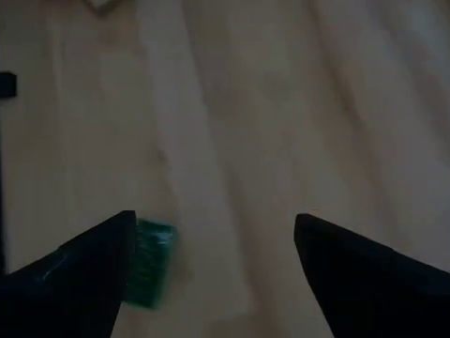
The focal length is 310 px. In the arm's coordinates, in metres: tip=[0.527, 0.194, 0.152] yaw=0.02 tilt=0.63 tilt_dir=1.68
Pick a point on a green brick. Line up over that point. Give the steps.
Green brick: pixel (148, 275)
Where the gripper would land: (213, 239)
Error right in the picture ≈ -0.050 m
Error up in the picture ≈ -0.027 m
Picture right, in the arm's axes = (cos(yaw), sin(yaw)) = (cos(0.02), sin(0.02)) = (1.000, 0.020)
Picture up, in the arm's axes = (-sin(yaw), cos(yaw)) = (-0.020, 1.000)
Move = error right × picture right + error up × picture up = -0.050 × (1.000, 0.020) + (-0.027) × (-0.020, 1.000) = (-0.049, -0.028) m
Goal = tip + move = (0.527, 0.194) + (-0.049, -0.028) = (0.478, 0.166) m
Distance to move = √((-0.049)² + (-0.028)²) = 0.056 m
Lined up already (within 0.02 m)? 0.056 ≥ 0.02, so no
